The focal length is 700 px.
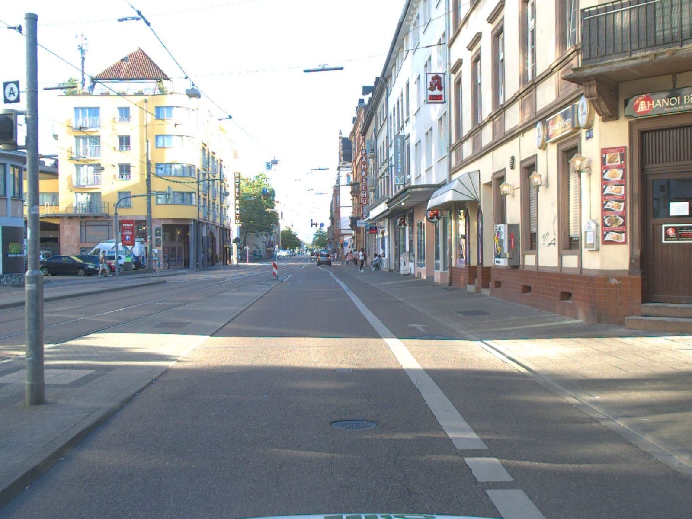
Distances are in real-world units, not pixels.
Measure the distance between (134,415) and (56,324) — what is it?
11160mm

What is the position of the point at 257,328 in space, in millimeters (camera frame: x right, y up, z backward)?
(-1757, -1322, -13946)

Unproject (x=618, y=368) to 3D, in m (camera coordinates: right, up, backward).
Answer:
(3.43, -1.31, -8.81)

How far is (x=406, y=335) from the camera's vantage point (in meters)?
12.5

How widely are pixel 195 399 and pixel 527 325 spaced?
26.3 ft

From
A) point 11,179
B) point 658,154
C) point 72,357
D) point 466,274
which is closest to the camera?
point 72,357

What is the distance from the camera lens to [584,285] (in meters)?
13.3

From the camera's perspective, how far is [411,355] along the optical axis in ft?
33.1

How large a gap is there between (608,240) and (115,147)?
65128mm

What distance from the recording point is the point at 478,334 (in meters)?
12.7

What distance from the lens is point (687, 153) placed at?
38.8 feet

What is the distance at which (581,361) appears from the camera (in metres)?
9.50

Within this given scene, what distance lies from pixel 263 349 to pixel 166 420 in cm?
449

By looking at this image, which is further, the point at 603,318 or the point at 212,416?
the point at 603,318

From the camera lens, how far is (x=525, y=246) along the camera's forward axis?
17447 millimetres

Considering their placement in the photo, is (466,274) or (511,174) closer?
(511,174)

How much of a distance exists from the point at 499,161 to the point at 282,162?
16.2 meters

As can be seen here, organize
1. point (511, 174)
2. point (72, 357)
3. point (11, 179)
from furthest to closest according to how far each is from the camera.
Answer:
point (11, 179), point (511, 174), point (72, 357)

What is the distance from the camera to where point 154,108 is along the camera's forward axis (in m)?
70.6

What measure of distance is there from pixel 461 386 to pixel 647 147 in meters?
6.68

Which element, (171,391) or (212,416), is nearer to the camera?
(212,416)

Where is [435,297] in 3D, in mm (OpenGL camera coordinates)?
(2804, -1147, -21875)

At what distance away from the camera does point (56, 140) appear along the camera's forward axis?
7377cm
